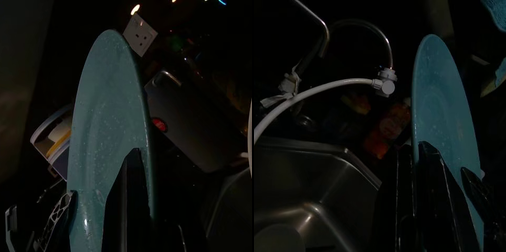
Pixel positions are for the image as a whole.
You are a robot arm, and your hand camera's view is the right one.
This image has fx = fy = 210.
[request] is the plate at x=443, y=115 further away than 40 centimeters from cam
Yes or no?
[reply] No.
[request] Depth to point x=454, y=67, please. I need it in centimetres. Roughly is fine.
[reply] 21 centimeters.
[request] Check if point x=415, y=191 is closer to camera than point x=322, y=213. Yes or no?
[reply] Yes.
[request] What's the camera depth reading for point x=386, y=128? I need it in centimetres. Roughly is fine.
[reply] 72 centimeters.
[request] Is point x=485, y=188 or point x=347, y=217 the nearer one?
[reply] Point x=485, y=188.
